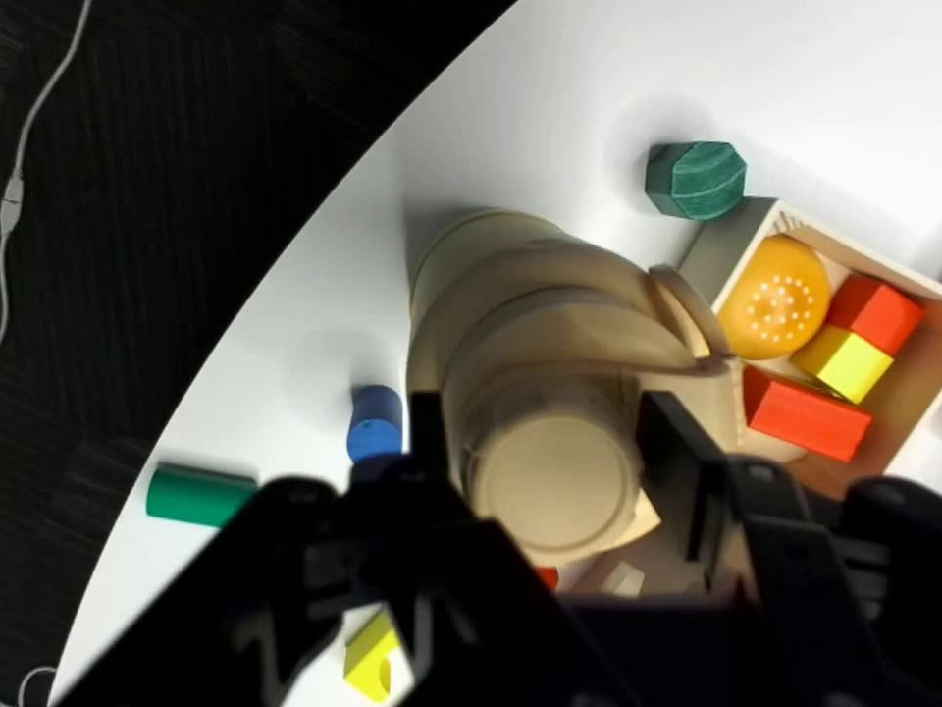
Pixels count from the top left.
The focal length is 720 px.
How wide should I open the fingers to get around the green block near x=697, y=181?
5.0 cm.
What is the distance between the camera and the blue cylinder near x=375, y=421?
37.4 cm.
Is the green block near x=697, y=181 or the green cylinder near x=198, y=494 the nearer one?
The green block.
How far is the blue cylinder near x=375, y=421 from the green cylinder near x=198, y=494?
12.5 cm.
